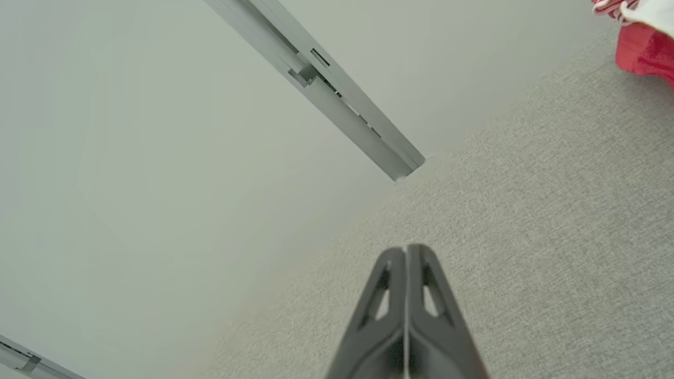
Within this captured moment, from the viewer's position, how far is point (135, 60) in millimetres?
776

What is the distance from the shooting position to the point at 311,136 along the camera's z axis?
81.2cm

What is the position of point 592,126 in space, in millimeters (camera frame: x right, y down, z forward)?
(171, -42, 290)

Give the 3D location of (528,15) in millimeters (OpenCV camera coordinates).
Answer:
(280, -255, 653)

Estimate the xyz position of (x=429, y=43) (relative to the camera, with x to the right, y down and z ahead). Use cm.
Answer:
(14.1, -22.0, 69.4)

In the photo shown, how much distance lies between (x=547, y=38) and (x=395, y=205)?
1.366 ft

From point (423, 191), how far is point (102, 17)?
603 mm

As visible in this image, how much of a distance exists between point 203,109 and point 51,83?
251 mm

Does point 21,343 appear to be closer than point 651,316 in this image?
No

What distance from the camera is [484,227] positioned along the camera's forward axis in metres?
0.30

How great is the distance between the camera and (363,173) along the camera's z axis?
0.84 m

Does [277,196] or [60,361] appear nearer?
[277,196]

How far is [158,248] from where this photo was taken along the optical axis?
97.4cm

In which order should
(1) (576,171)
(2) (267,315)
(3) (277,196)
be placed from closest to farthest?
(1) (576,171) < (2) (267,315) < (3) (277,196)

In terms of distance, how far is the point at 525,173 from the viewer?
1.017 feet

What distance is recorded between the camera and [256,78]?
0.77 metres

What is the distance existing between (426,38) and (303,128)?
25.4 cm

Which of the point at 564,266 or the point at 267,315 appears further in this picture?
the point at 267,315

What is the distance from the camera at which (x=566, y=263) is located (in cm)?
22.9

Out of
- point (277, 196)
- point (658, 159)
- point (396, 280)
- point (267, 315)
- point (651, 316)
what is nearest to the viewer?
point (396, 280)

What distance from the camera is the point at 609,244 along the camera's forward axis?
21.7 centimetres

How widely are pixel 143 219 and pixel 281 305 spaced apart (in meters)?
0.56

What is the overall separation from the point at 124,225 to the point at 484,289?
2.806 feet
